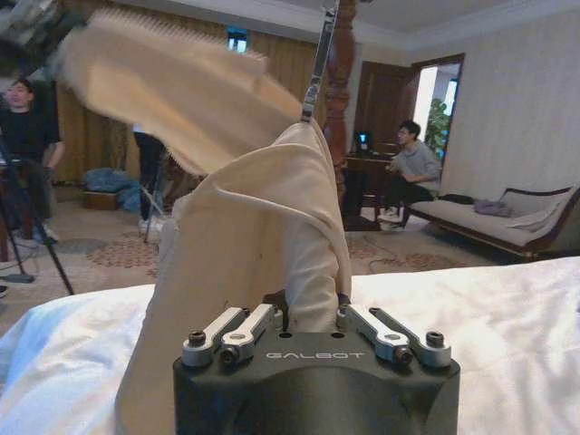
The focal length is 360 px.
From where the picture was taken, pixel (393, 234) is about 12.9 feet away.
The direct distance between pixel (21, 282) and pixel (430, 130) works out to 15.9 feet.
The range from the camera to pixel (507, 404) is 1.7 feet.
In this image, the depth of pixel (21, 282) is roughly 6.5 feet.
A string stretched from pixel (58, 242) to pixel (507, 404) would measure 9.8 feet.
